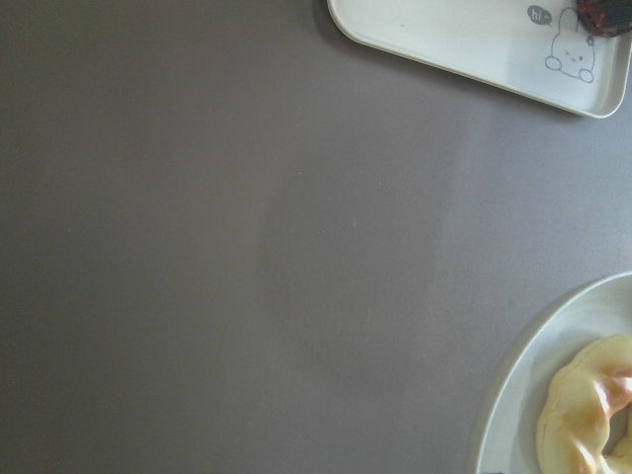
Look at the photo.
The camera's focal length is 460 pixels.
- How far into the scene is pixel (347, 198), counting from the camera?
- 14.5 inches
- Could you estimate how far pixel (309, 130) is from the camera?
- 13.9 inches
- What's nearer the camera in this picture, pixel (185, 288) or pixel (511, 281)?
- Pixel (185, 288)
- i need the depth for pixel (436, 281)
- 15.7 inches
- What is the distance between the camera and pixel (566, 138)?
- 17.1 inches
- How far does pixel (141, 171) lie from the point of view of this shot?
- 12.5 inches
- Quick check: how far is pixel (566, 138) from pixel (185, 288)?
- 14.6 inches
